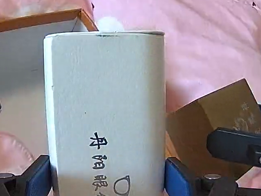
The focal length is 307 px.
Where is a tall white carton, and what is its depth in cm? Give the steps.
Position in the image: (106, 136)
Endpoints: (47, 141), (163, 139)
Apparent size = sqrt((163 - 47)**2 + (141 - 139)**2) = 116 px
True size ~ 4.5 cm
Depth = focal length * true size / apparent size = 307 * 4.5 / 116 = 11.9 cm
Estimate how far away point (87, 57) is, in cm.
10.9
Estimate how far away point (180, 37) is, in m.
0.416
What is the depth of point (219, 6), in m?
0.507
